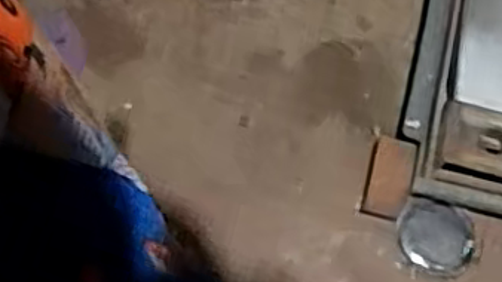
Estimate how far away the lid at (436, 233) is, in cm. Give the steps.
Endpoints: (397, 237), (475, 237)
Actual size ≈ 9.1 cm
Size in pixels = 475 − 397 = 78 px
Focal length ≈ 830 px
Distance from the camera = focal length × actual size / size in pixels = 830 × 9.1 / 78 = 96.8 cm
